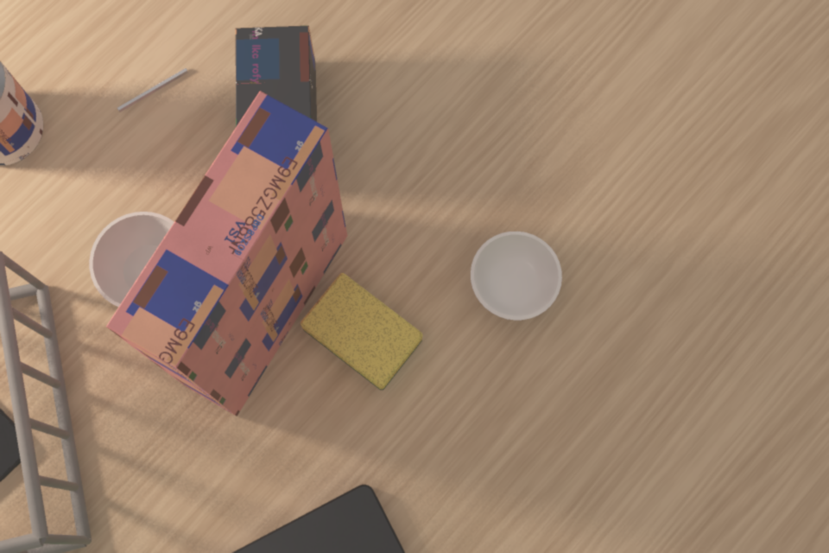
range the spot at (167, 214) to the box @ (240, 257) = 12.1 in
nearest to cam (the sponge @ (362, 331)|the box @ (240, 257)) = The box
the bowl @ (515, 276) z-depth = 39.2 in
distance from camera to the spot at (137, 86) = 41.0 in
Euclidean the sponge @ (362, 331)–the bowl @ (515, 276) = 5.9 in
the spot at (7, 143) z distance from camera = 38.5 in
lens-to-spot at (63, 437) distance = 37.0 in
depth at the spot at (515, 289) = 39.1 in
